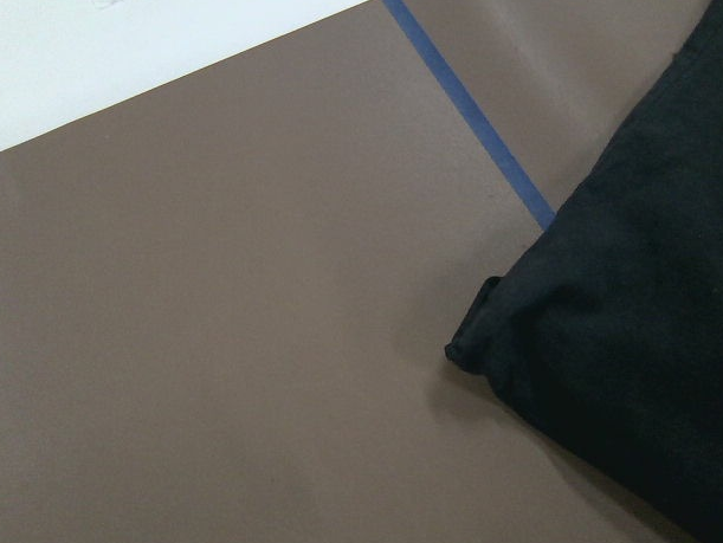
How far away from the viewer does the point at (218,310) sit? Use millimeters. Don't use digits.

two hundred sixty-five millimetres

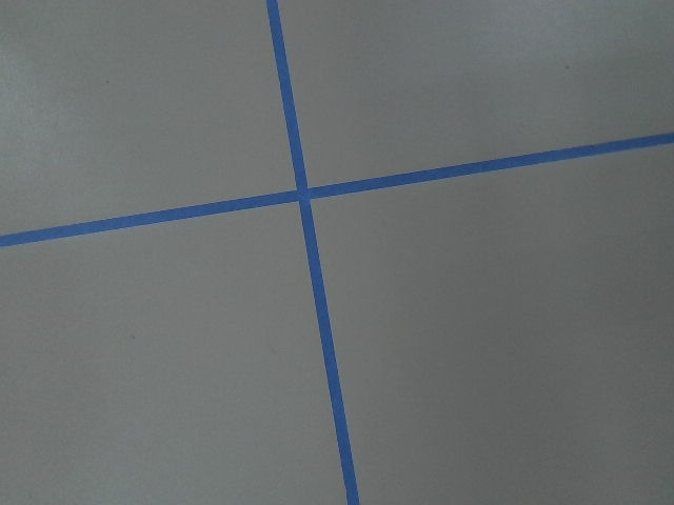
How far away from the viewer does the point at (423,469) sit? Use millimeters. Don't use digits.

four hundred twenty-one millimetres

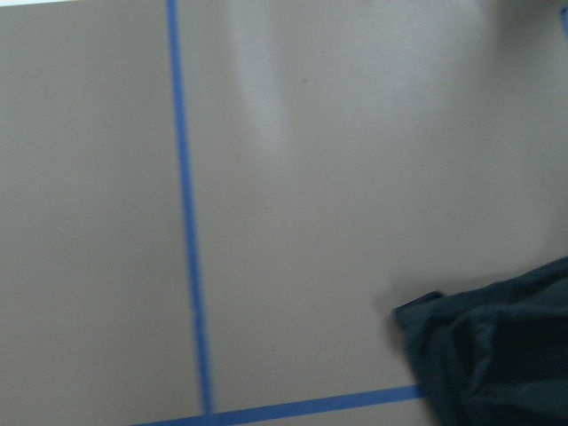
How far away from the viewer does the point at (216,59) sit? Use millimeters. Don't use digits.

four hundred millimetres

